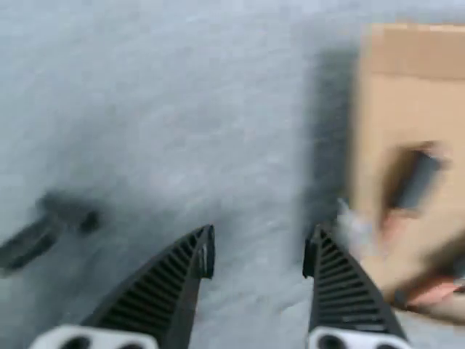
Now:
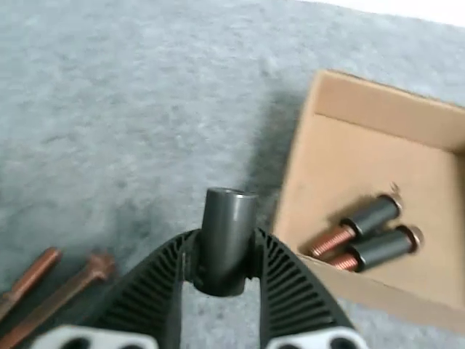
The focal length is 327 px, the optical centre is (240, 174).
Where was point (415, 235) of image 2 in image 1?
out of view
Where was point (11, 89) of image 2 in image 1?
[63, 116]
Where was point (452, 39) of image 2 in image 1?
out of view
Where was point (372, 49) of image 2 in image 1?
out of view
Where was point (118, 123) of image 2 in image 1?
[174, 138]
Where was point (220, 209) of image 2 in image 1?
moved
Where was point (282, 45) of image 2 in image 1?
out of view
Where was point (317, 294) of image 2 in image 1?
on the gripper
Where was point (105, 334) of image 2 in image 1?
on the gripper
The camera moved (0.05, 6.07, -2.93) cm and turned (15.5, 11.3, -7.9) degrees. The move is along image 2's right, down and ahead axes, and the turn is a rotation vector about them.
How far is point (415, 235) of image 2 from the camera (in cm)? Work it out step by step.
In image 1: out of view, so can't triangulate
Depth: about 19.0 cm
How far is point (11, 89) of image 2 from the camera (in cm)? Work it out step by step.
In image 1: (63, 116)
Lens distortion: small
Corrected for the turn = (63, 116) rotated by (-15.5, -11.3, 7.9) degrees = (-21, 172)
Parallax in y = 172 - 89 = 83 px
Pixels from centre = 172 - 174 = -2 px
Depth = (focal length * move down - pixels from centre * move ahead) / parallax = (327 * 6.07 - (-2) * (-2.93)) / 83 = (1984.89 - 5.86) / 83 = 1979.03 / 83 = 23.8 cm
